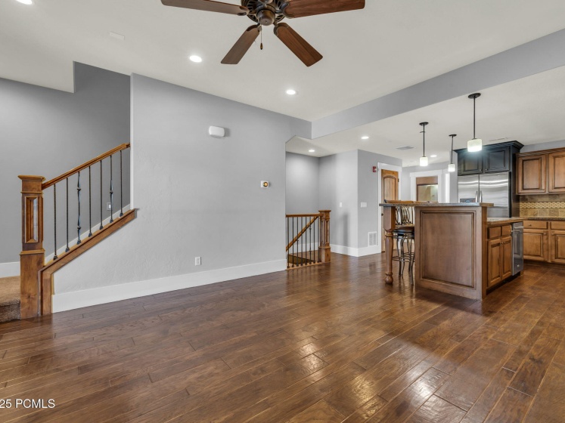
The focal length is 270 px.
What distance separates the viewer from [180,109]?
3919 millimetres

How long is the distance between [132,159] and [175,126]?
2.42ft

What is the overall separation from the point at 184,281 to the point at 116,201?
82.4 inches

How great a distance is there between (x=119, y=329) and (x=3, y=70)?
3.68 m

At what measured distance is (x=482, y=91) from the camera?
10.5 ft

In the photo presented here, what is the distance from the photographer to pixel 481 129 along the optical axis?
473 centimetres

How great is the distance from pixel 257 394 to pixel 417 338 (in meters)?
1.47

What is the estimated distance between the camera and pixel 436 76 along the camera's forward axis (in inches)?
138

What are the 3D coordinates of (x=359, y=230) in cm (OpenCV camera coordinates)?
(189, 46, 653)

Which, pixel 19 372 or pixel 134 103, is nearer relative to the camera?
pixel 19 372

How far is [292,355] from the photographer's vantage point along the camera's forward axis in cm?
208

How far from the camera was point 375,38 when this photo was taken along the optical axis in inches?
108

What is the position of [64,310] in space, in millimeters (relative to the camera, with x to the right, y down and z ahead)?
(-2436, 1106, 3143)

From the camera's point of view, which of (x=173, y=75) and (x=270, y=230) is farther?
(x=270, y=230)

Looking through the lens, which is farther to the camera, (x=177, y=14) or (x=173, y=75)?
(x=173, y=75)

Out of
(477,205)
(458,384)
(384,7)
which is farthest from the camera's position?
(477,205)

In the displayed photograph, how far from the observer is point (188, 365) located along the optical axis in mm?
1991

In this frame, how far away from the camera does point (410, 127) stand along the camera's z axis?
15.3ft

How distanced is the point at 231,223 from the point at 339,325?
243 cm

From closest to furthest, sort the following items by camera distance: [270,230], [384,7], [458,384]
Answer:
[458,384], [384,7], [270,230]

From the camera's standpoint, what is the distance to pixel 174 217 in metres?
3.90

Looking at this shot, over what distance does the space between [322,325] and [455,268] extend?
6.65ft

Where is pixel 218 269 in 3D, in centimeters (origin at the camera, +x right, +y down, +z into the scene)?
(-97, 89, 424)
